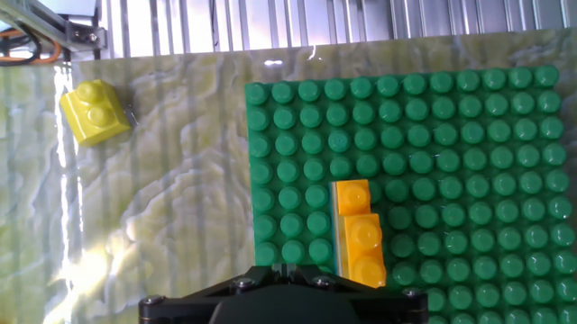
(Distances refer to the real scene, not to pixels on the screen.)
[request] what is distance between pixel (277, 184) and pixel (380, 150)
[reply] 13.0 cm.
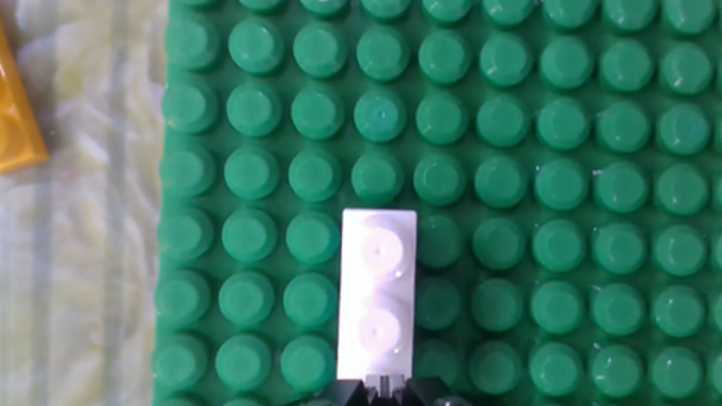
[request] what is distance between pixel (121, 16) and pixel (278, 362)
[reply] 21.8 cm.
